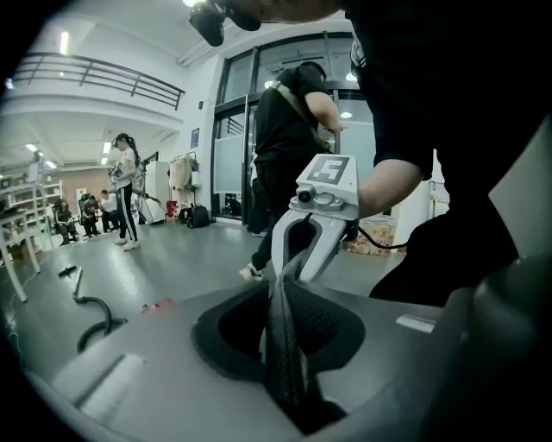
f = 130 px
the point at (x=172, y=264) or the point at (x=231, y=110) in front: the point at (x=172, y=264)
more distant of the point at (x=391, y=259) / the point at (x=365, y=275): the point at (x=391, y=259)
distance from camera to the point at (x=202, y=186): 2.44 m
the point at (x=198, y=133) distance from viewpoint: 2.23 m
